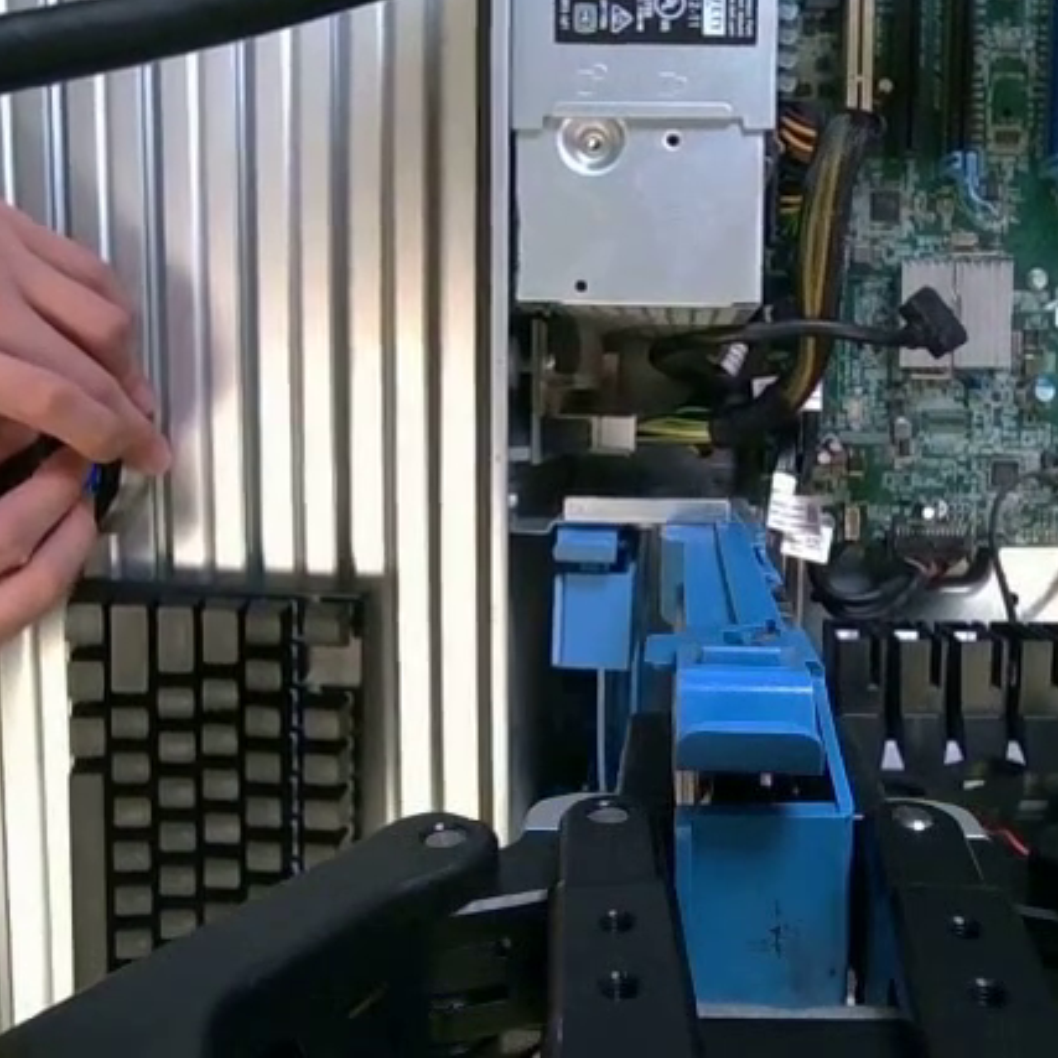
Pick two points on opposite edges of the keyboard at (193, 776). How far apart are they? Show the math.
Real size ≈ 12.1 cm
Opposite edges: (73, 776), (358, 776)
Size in the image = 358 - 73 = 285 px
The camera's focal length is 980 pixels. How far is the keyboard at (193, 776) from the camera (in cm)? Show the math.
Distance = focal length · real size / size in the image = 980 · 12.1 / 285 = 41.6 cm
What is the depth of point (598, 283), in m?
0.248
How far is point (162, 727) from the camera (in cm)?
40.5
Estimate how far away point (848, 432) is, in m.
0.400
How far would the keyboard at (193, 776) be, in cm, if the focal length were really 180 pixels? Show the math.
Distance = focal length · real size / size in the image = 180 · 12.1 / 285 = 7.6 cm
